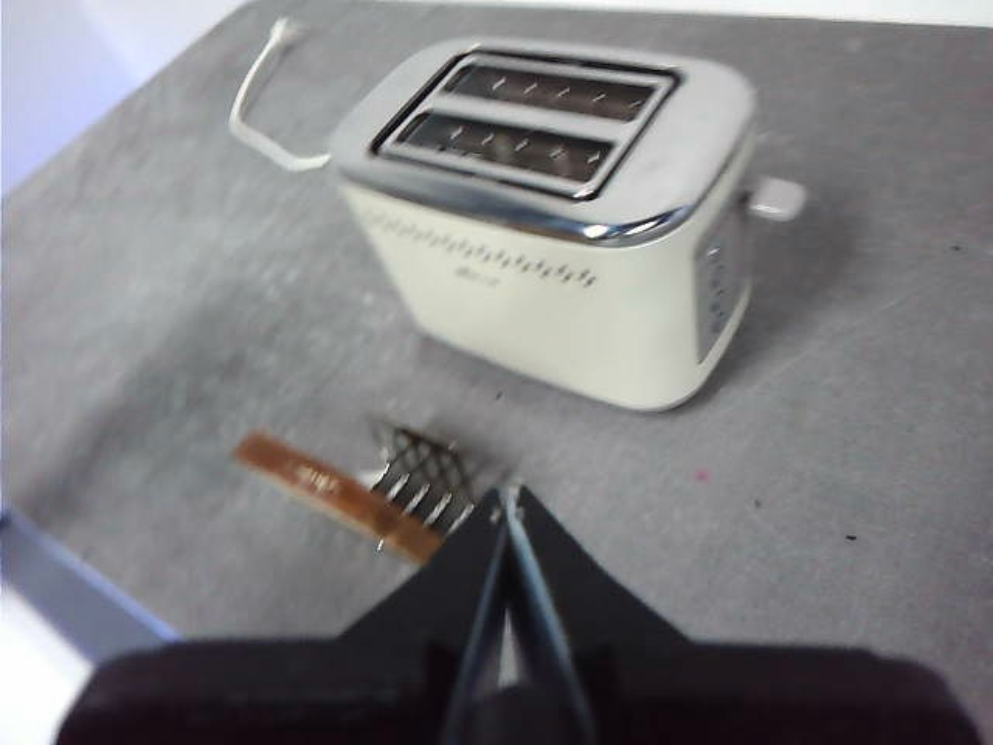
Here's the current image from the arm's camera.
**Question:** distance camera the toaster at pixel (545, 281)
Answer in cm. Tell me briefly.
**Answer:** 39.5 centimeters, roughly.

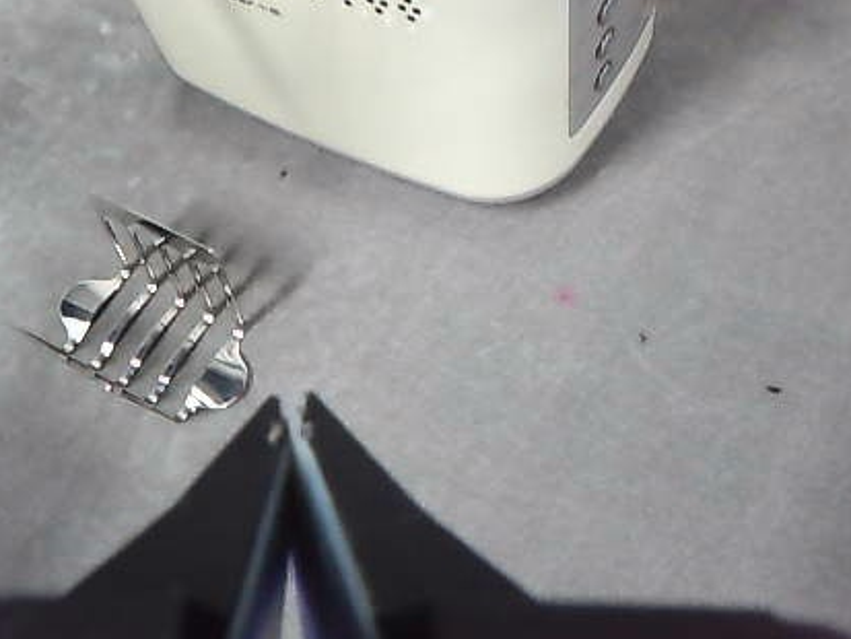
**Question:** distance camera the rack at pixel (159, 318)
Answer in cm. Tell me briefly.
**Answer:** 47.0 centimeters, roughly.

